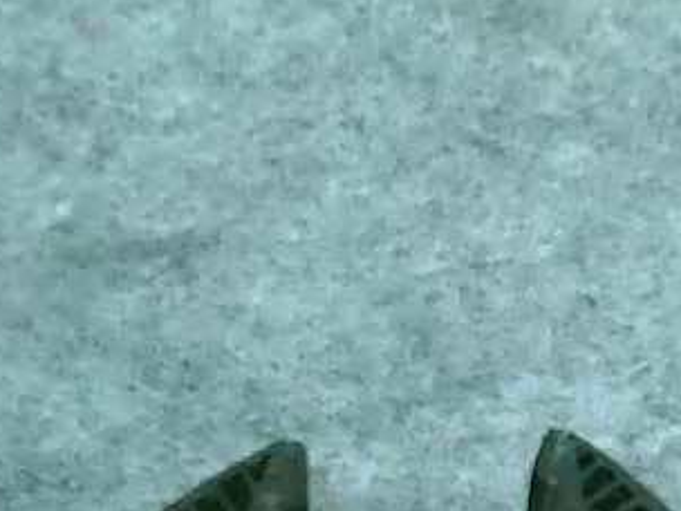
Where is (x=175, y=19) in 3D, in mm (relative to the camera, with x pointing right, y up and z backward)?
(-21, 30, -130)

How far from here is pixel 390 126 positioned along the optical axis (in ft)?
0.43

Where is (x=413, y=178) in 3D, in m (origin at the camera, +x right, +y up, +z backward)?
(0.010, 0.010, -0.133)

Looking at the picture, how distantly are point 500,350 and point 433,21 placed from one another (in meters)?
0.04

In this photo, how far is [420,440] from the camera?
0.13 m

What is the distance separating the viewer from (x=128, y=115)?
0.13 metres

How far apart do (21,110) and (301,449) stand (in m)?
0.06

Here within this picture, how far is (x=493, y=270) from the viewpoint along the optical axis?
134mm

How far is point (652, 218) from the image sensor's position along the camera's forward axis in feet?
0.44

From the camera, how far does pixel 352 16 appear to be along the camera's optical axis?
132mm

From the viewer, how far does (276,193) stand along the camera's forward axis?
0.433 feet

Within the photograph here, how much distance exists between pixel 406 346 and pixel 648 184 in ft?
0.13

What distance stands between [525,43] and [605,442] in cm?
5.5

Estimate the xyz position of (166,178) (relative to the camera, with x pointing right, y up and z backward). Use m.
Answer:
(-0.022, 0.010, -0.131)

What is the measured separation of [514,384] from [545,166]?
1.16 inches

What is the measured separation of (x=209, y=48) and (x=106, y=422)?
5.0 centimetres

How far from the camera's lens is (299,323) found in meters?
0.13

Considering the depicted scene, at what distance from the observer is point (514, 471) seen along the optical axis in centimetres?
13.5
